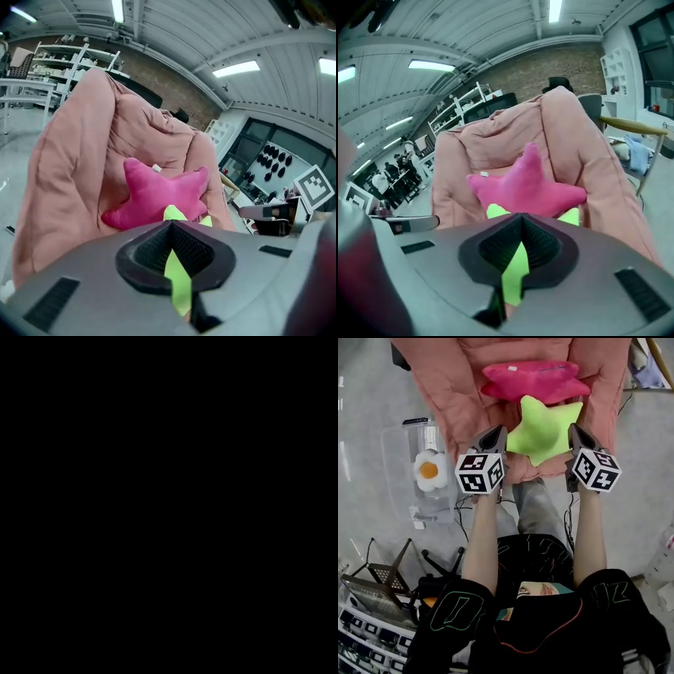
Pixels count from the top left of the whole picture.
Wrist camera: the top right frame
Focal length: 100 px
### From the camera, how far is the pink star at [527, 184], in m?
0.221

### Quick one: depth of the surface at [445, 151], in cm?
40.7

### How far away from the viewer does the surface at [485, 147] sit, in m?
0.393

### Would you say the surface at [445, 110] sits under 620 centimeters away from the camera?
Yes.

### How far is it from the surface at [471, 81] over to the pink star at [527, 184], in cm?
415.0

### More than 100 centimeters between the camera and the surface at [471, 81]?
Yes.

